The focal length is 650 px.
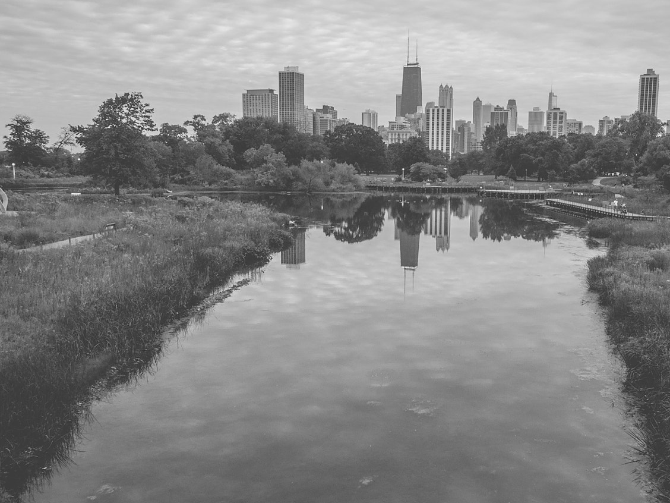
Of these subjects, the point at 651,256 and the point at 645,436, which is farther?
the point at 651,256

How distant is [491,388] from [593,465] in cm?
364

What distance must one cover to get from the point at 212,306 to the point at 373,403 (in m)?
9.88

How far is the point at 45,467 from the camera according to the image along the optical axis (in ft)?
34.8

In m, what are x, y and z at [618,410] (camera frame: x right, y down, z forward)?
(5.61, 3.14, 12.20)

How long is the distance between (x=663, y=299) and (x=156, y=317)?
1403 centimetres

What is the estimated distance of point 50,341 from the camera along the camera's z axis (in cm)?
1473

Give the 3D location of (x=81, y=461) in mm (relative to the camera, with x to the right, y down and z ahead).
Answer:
(-4002, 3364, 10848)

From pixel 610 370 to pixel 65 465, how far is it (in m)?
11.2

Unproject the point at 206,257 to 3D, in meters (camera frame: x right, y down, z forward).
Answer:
(-4.98, 0.26, 26.52)

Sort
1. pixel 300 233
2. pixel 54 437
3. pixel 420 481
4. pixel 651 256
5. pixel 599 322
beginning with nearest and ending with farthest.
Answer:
pixel 420 481, pixel 54 437, pixel 599 322, pixel 651 256, pixel 300 233

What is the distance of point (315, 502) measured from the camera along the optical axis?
928cm

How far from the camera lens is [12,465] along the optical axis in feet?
33.9

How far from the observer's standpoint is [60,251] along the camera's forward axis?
941 inches

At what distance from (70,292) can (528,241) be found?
29198 millimetres

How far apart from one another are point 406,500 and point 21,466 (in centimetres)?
591

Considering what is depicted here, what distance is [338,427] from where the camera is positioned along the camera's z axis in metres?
11.9

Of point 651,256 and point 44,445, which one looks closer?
point 44,445

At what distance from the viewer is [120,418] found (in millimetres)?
12640

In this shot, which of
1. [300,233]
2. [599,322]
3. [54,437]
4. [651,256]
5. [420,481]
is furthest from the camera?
[300,233]

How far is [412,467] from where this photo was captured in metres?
10.2

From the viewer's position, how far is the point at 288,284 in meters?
25.4
